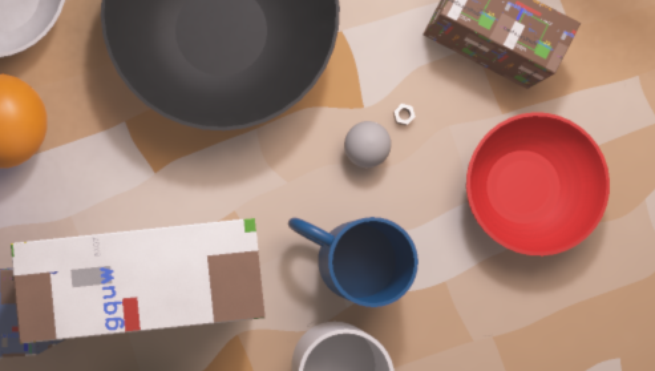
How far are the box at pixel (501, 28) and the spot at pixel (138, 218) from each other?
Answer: 34.0 centimeters
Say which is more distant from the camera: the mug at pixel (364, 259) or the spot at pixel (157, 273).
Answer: the mug at pixel (364, 259)
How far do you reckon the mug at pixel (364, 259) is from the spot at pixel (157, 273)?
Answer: 26.8 centimeters
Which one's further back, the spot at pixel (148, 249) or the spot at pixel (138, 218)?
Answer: the spot at pixel (138, 218)
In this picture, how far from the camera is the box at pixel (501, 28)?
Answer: 71.9 centimeters
